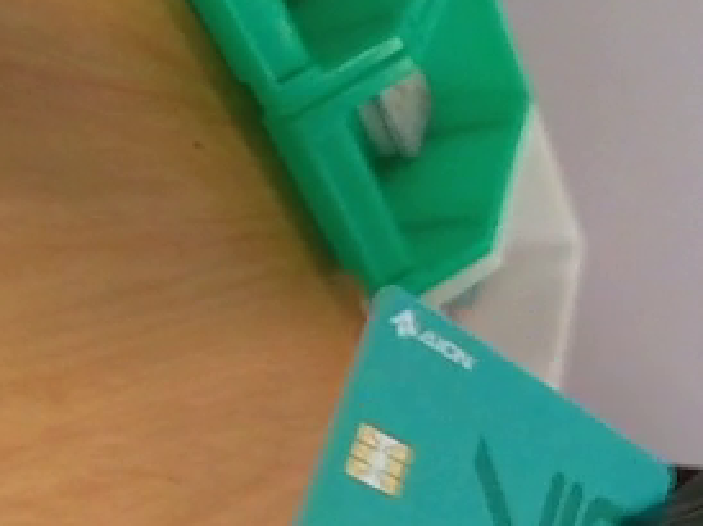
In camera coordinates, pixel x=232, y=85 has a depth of 46 cm.
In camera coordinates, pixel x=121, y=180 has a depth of 39 cm.
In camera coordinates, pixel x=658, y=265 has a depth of 72 cm.
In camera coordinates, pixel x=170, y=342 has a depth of 40 cm.
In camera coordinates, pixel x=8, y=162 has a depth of 34 cm.
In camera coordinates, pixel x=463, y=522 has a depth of 17 cm.
